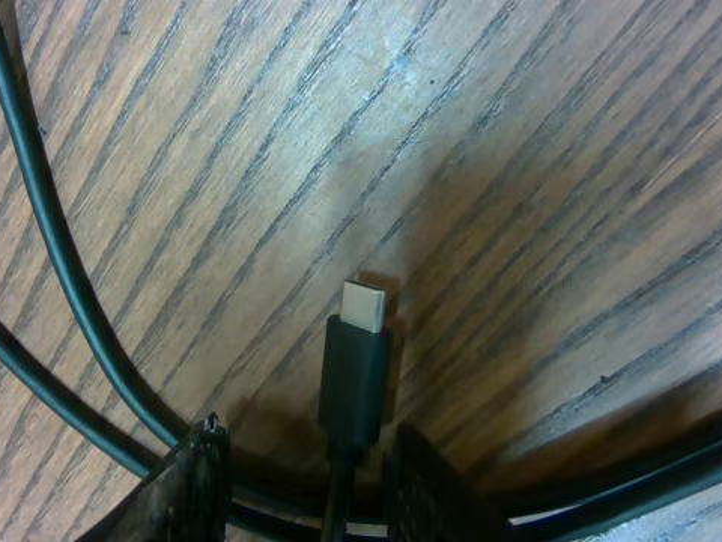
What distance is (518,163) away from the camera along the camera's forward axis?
0.292 feet

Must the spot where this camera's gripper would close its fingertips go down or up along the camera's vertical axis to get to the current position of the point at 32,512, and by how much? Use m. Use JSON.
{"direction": "down", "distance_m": 0.029}

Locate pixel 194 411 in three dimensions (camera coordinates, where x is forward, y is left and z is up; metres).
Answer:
(0.107, 0.037, -0.032)

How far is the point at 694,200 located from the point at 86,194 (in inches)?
4.63

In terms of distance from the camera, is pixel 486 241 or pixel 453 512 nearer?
pixel 453 512

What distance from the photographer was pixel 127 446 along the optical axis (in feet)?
0.359

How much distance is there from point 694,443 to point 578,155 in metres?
0.054

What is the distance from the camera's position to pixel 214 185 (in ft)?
0.322

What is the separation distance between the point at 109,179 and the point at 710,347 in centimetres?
12.0

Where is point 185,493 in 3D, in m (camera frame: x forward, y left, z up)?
(0.064, 0.024, -0.030)

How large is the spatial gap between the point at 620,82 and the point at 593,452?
0.066 m

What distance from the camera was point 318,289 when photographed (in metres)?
0.098

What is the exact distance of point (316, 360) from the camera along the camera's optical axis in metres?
0.100

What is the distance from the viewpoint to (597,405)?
0.307 feet

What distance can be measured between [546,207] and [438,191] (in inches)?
0.75

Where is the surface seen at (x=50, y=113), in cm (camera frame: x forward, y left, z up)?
(10.1, 6.9, 3.5)

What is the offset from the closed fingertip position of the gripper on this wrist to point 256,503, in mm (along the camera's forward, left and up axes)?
(10, 14, -16)

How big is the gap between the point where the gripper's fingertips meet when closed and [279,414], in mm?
13

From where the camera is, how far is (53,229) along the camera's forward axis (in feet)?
0.336

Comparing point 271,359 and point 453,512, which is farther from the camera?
point 271,359

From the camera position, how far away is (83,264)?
105 millimetres

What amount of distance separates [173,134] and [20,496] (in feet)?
0.338

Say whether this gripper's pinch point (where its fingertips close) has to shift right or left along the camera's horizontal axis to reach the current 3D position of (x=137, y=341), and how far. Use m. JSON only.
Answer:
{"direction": "left", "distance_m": 0.042}

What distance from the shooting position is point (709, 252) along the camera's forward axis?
0.286 feet

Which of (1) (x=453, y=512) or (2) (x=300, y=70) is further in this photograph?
(2) (x=300, y=70)
